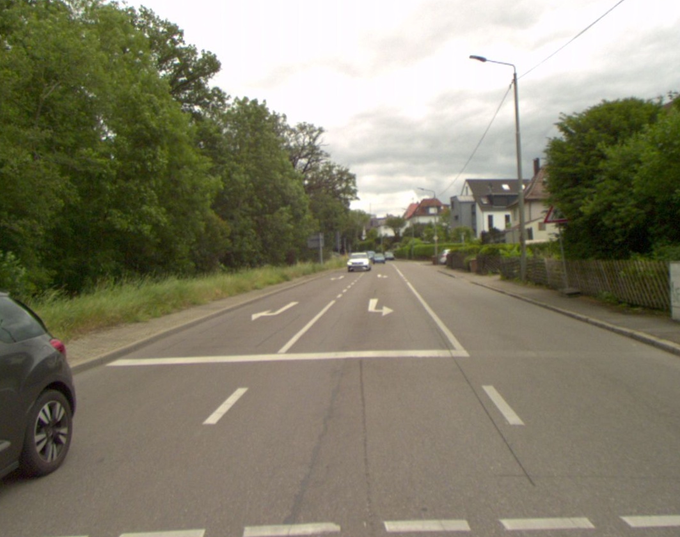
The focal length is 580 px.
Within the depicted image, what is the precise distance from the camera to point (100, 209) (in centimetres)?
2369

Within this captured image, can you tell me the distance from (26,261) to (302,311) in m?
8.49

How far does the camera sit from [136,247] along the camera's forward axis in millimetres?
32990

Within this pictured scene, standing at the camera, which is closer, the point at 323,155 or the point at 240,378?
the point at 240,378

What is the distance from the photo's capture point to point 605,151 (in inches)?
563

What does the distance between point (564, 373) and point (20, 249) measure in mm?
15256

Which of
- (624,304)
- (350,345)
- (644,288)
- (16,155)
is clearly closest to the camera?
(350,345)

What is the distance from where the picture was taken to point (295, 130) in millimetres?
78831

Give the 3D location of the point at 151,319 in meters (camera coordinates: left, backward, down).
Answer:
(4.71, -14.44, 1.27)

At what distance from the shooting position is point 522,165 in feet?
75.9

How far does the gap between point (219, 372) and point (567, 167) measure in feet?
39.6

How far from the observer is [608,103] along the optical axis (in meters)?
15.9

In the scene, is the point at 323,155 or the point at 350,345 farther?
the point at 323,155

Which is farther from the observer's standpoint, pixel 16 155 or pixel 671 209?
pixel 16 155

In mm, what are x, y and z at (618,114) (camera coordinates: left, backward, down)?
(-7295, -15369, -4042)

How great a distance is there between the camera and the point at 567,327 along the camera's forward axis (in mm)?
12224

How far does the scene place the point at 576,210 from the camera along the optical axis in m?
15.6

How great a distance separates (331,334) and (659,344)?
19.4 feet

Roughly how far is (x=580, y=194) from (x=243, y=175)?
28989mm

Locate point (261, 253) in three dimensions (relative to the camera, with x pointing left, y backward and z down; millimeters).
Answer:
(6255, -46046, -1217)

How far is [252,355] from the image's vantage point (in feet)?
32.3

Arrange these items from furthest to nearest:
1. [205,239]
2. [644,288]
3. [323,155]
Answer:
1. [323,155]
2. [205,239]
3. [644,288]

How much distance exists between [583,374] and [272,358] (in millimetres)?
4632
